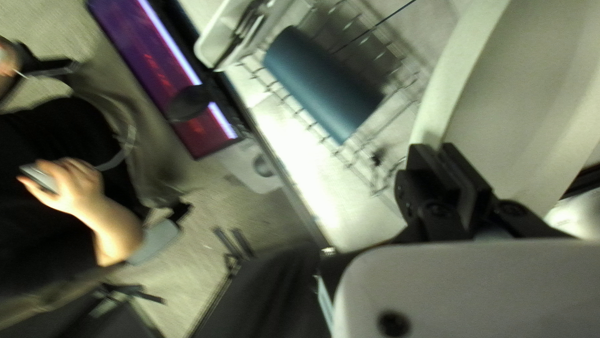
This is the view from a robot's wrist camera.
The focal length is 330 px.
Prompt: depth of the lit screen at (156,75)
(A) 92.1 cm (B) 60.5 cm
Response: B

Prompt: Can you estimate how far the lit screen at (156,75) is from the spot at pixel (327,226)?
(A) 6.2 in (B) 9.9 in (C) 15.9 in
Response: C

